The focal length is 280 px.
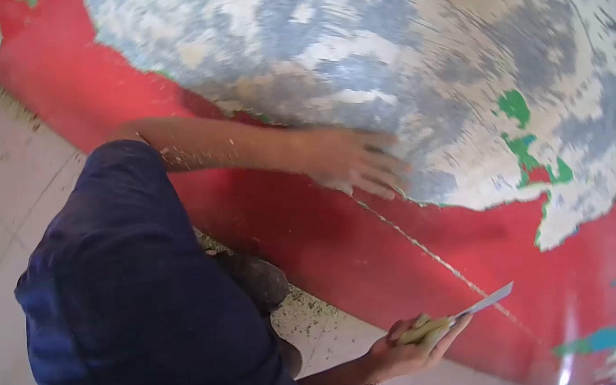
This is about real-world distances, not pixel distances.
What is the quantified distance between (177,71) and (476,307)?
1.813 feet

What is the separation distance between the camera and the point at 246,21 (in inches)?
10.84

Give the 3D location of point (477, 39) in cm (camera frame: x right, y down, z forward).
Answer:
(16.9, -14.5, 20.4)

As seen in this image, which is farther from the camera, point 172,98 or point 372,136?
point 172,98

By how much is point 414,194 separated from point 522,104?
218mm

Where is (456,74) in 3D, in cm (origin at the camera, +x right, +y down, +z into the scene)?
(15.9, -12.2, 24.5)

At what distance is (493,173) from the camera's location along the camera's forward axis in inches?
12.40

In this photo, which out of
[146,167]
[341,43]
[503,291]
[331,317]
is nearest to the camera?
[146,167]

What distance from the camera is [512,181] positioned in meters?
0.31

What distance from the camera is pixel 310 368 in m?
0.85

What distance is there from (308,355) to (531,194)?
895mm

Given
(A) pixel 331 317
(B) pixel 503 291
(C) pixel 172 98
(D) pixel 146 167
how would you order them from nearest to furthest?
(D) pixel 146 167
(B) pixel 503 291
(C) pixel 172 98
(A) pixel 331 317

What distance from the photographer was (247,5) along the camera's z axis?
0.849ft

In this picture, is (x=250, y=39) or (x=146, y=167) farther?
(x=250, y=39)

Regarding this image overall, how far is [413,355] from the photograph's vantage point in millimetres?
302

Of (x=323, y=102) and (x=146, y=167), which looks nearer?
(x=146, y=167)

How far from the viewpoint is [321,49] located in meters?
0.28

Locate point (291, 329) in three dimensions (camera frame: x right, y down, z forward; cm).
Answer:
(-4.8, 48.7, 91.8)

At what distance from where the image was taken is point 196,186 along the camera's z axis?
86.8 centimetres

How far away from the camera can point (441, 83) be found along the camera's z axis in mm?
261

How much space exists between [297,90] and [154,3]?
0.775 ft

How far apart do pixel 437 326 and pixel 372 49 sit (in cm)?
34.3

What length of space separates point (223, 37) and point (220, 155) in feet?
0.50
